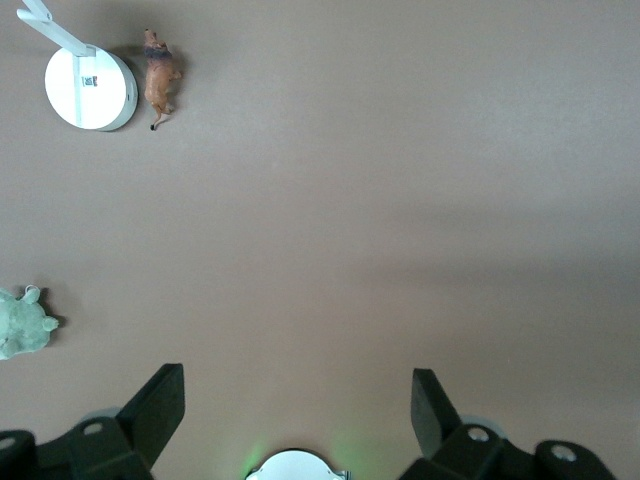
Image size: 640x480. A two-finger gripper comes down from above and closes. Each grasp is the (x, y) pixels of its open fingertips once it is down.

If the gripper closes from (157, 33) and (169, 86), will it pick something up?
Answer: No

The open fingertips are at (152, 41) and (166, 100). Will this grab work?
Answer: No

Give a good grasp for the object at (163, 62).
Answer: [[139, 90], [180, 52]]

